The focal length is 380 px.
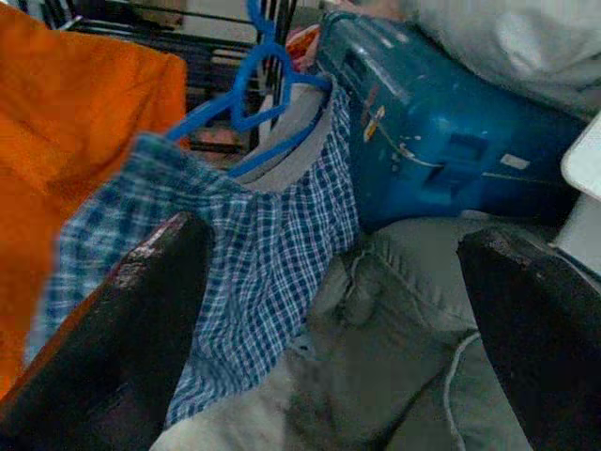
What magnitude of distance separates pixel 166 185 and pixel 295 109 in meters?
0.221

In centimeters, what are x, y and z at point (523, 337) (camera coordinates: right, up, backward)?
(4.4, -2.4, -7.6)

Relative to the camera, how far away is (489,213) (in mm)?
596

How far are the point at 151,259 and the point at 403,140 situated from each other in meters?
0.488

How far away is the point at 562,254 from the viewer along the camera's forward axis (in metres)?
0.501

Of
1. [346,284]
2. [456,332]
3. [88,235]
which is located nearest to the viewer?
[88,235]

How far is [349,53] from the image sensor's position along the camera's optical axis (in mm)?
711

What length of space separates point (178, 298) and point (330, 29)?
86.6 centimetres

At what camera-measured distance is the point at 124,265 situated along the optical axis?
0.071m

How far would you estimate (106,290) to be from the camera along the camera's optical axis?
6.5cm

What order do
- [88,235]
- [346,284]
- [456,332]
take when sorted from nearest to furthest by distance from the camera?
[88,235] → [456,332] → [346,284]

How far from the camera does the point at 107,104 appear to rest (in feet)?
1.148

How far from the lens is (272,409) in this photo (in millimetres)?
834

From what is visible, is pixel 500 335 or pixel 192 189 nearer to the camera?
pixel 500 335

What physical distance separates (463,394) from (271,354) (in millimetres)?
210

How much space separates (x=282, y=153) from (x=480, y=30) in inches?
14.90

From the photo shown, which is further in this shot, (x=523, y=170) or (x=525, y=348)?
(x=523, y=170)

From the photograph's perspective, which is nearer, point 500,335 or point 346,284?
point 500,335

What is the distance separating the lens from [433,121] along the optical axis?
1.608 ft

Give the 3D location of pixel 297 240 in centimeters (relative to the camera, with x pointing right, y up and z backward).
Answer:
(-0.6, -2.4, -44.4)

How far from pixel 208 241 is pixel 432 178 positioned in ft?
1.594

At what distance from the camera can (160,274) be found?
0.071m

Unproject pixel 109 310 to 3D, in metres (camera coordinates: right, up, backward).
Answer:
(-0.031, -0.015, -0.061)
